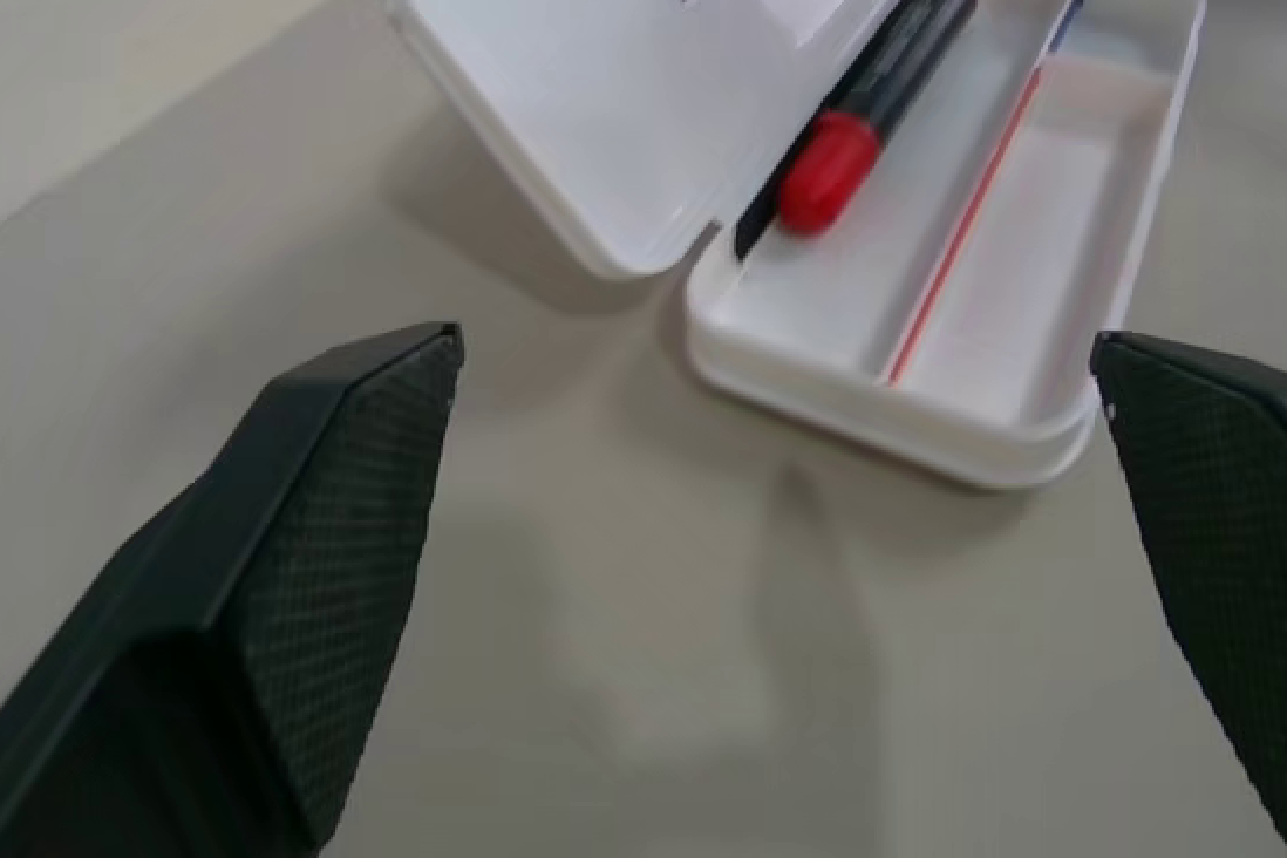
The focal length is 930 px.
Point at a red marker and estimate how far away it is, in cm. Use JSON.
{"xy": [847, 141], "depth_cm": 23.6}
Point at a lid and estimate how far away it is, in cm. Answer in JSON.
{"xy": [638, 1], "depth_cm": 21.1}
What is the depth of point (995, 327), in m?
0.215
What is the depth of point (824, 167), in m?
0.230
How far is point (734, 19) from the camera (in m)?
0.232
